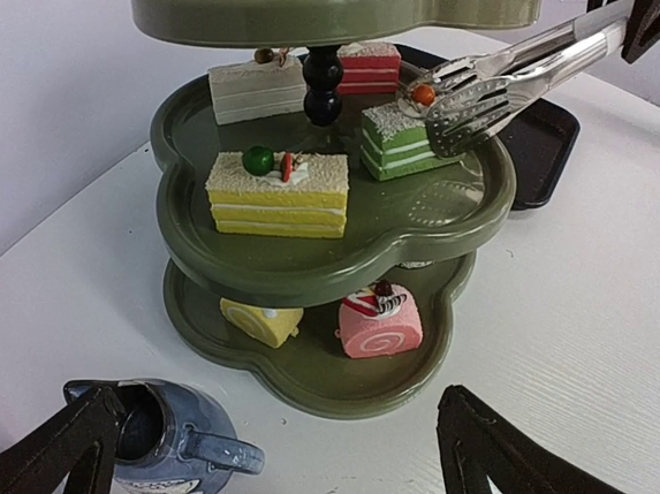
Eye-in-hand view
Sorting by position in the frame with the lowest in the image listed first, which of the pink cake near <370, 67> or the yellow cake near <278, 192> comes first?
the yellow cake
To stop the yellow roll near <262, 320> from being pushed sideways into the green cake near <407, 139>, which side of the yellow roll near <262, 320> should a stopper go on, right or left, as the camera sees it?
right
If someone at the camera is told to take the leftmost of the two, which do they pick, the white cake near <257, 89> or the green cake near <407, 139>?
the white cake
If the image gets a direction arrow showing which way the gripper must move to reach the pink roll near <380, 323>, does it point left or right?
right
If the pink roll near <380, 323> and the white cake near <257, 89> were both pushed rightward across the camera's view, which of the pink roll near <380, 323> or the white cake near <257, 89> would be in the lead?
the pink roll
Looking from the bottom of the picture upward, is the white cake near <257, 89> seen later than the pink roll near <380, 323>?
yes
